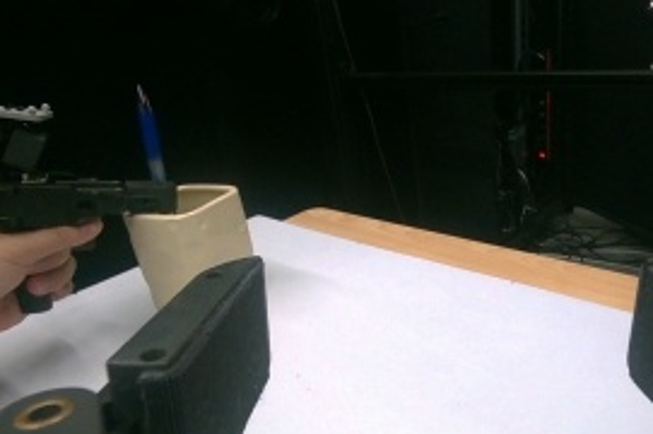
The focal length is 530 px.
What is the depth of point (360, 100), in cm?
155.9
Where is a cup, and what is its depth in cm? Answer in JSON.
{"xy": [189, 239], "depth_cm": 44.2}
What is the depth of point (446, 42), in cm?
148.6
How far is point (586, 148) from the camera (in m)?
2.039
